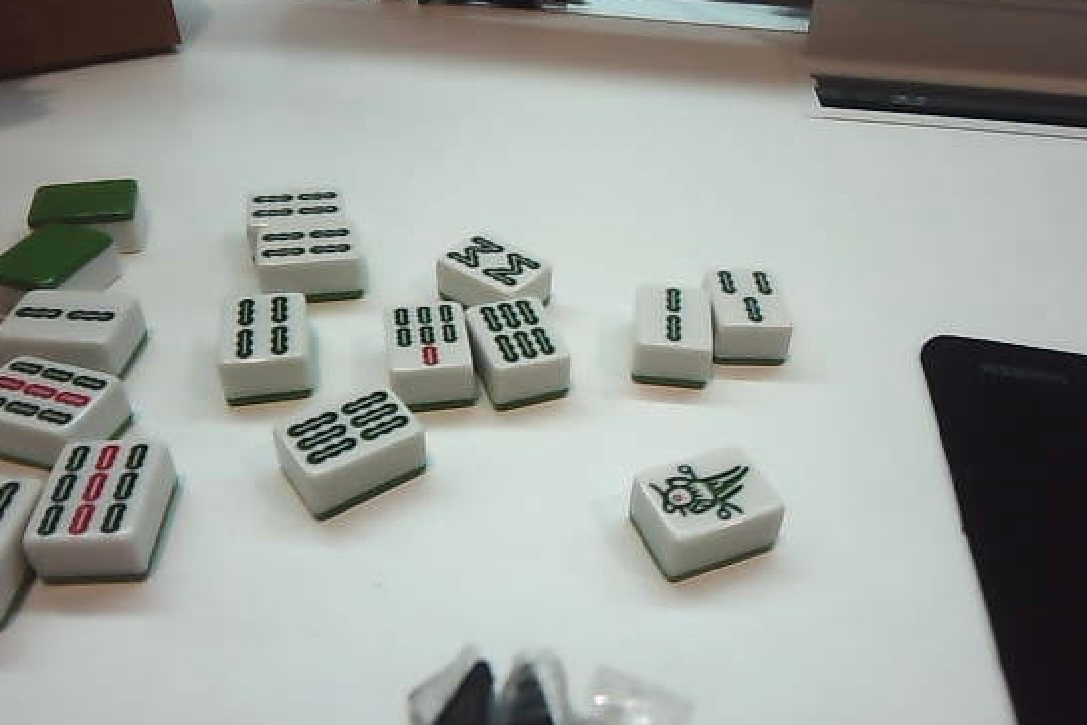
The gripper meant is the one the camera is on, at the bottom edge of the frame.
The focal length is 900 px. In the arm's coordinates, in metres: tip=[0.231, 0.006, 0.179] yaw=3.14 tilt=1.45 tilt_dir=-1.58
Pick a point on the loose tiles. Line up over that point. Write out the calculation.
Loose tiles: at (351, 450)
Going straight down, the gripper lands: below the image
Offset right in the image ~ -0.069 m
Offset up in the image ~ 0.171 m
Image right, in the arm's axes = (cos(yaw), sin(yaw)) = (cos(3.14), sin(3.14)) = (-1.000, 0.002)
Image up, in the arm's axes = (-sin(yaw), cos(yaw)) = (-0.002, -1.000)
Move = offset right * image right + offset up * image up = -0.069 * (-1.000, 0.002) + 0.171 * (-0.002, -1.000) = (0.069, -0.171) m
Goal = tip + move = (0.231, 0.006) + (0.069, -0.171) = (0.300, -0.165) m
Distance to move = sqrt(0.069**2 + (-0.171)**2) = 0.184 m
Already lined up (within 0.02 m)? 0.184 >= 0.02, so no
